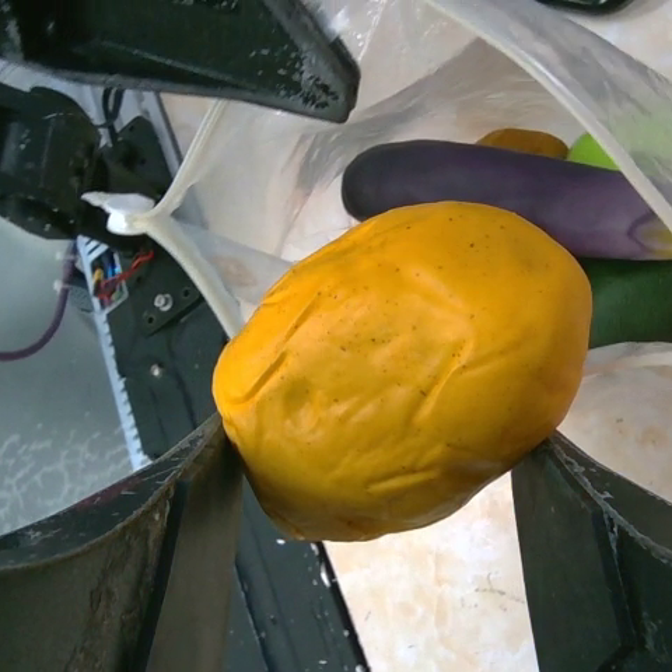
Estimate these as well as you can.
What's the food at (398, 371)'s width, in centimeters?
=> 7 centimeters
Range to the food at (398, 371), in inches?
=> 4 inches
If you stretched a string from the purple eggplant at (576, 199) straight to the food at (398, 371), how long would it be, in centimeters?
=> 16 centimeters
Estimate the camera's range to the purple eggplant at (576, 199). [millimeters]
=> 231 millimeters
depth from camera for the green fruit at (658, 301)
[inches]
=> 9 inches
